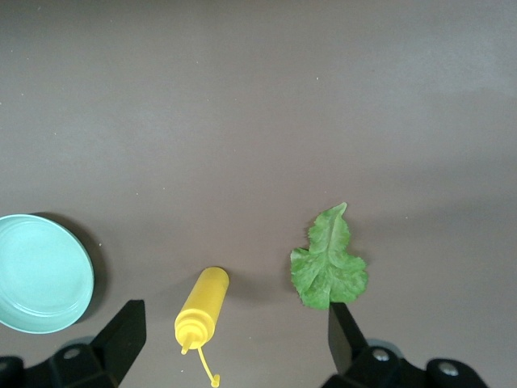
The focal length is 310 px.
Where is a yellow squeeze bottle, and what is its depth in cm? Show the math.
Position in the image: (196, 319)
Opposite edges: (174, 323), (214, 326)
Size in pixels = sqrt((214 - 174)^2 + (326 - 323)^2) = 40 px
Actual size: about 4.7 cm
Distance from the camera = focal length * actual size / size in pixels = 310 * 4.7 / 40 = 36.4 cm
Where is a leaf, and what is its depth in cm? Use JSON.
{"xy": [327, 275], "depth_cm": 47.8}
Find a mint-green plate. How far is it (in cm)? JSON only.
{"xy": [45, 264], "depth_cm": 50.0}
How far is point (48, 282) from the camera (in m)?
0.506
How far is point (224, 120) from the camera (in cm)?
45.3
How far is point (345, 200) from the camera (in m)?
0.467
